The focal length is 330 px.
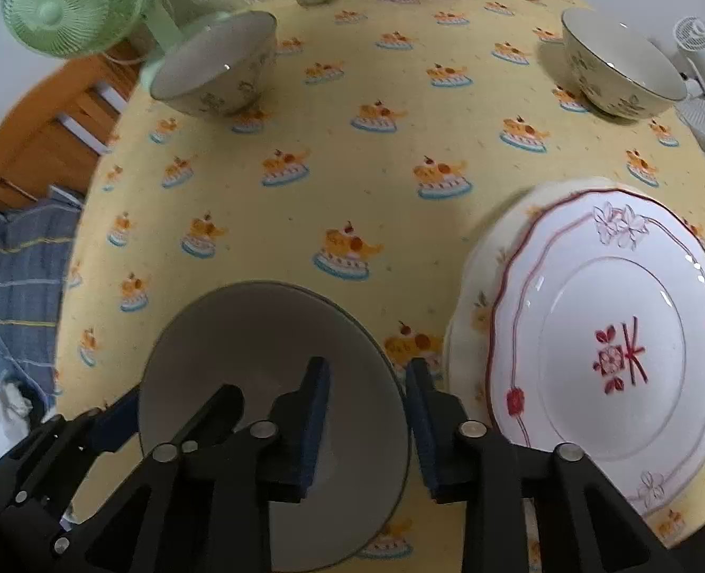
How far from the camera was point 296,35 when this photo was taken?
29.2 centimetres

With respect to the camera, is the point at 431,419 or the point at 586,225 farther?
the point at 586,225

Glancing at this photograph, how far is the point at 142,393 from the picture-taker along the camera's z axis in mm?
127

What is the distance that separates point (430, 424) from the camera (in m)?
0.08

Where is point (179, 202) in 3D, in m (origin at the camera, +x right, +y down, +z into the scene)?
(-0.151, -0.072, 0.248)

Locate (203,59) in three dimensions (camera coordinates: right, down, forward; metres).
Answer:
(-0.151, -0.224, 0.242)

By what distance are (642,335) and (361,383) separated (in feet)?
0.53

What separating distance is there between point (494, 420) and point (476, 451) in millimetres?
61

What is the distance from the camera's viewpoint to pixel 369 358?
4.81 inches

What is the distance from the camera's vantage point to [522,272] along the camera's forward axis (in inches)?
5.19

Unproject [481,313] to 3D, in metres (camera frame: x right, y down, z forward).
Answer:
(0.057, 0.012, 0.137)

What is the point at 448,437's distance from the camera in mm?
76

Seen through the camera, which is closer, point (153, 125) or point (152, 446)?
point (152, 446)

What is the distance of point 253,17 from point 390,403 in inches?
13.03

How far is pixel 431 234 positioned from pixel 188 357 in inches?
6.11

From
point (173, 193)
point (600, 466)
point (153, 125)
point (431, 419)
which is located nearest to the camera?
point (431, 419)

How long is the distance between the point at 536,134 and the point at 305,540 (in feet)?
0.96

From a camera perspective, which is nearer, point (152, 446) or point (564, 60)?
point (152, 446)

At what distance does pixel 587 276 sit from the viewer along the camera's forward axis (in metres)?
0.14

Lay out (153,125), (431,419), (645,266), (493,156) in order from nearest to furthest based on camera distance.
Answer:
(431,419), (645,266), (493,156), (153,125)

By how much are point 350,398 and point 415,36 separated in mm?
333

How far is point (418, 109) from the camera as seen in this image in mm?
227

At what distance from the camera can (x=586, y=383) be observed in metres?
0.13
